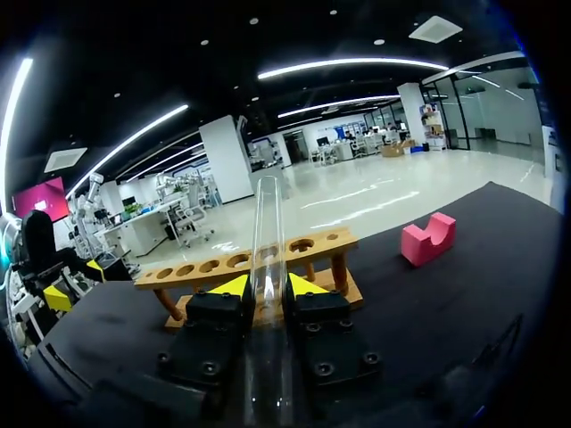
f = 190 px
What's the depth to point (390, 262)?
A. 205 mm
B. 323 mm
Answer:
A. 205 mm
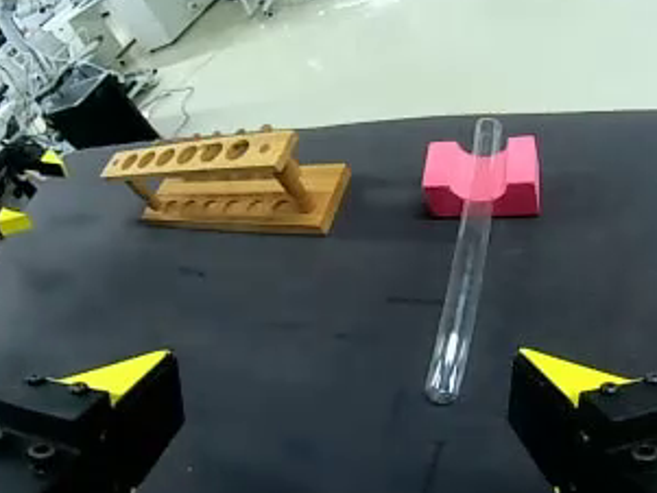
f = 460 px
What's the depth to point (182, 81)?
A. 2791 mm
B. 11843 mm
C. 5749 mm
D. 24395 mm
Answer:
A. 2791 mm
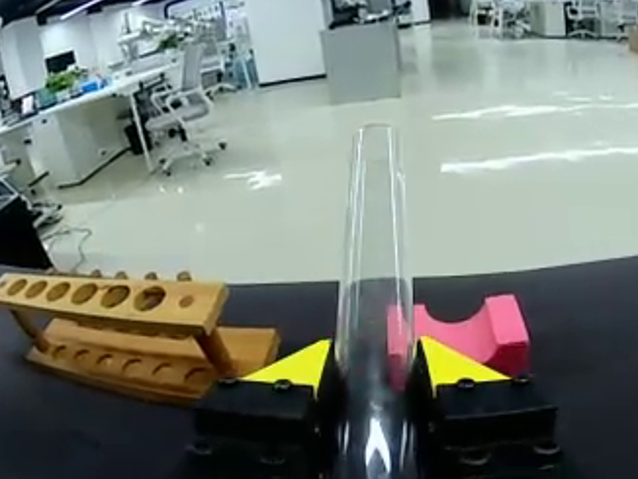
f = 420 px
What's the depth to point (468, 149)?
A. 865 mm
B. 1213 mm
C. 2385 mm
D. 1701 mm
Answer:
C. 2385 mm
